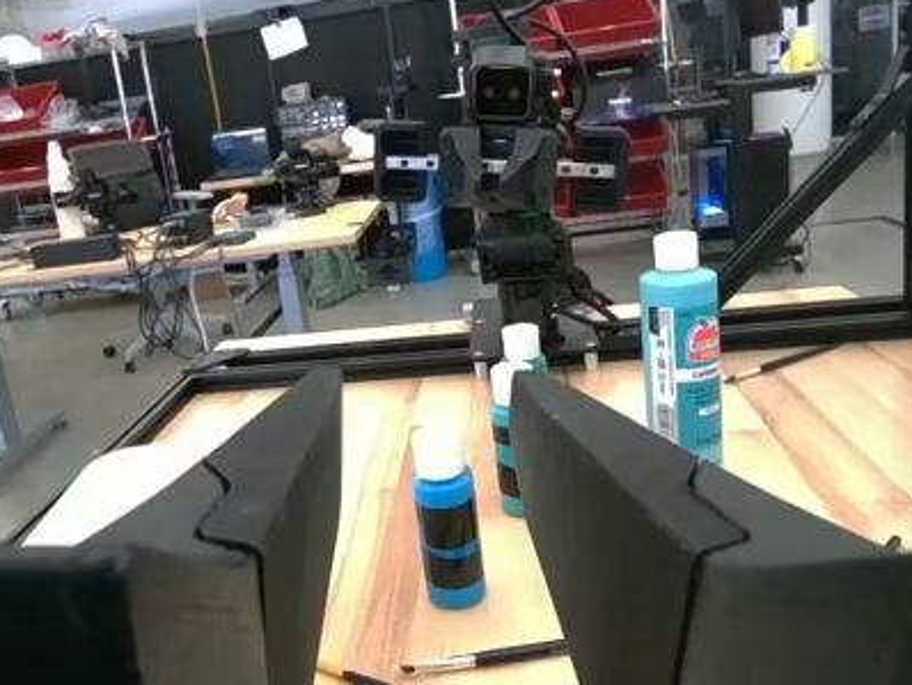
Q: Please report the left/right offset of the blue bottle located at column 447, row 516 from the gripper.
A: Right 34 mm.
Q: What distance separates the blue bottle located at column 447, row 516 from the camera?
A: 398 mm.
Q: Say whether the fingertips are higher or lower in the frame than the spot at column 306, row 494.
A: Higher.
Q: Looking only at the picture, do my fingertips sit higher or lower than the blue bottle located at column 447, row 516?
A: Higher.
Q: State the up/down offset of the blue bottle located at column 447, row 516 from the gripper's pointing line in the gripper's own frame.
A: Down 200 mm.
